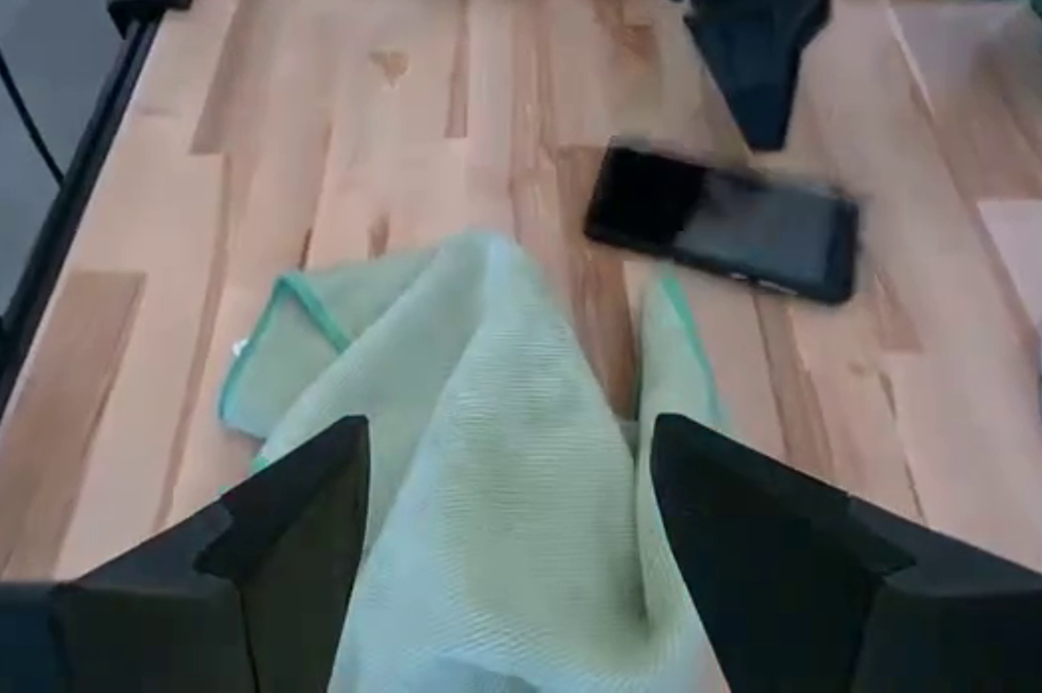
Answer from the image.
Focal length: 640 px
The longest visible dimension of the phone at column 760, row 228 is 0.151 metres.
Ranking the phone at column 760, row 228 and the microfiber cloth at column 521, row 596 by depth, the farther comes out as the phone.
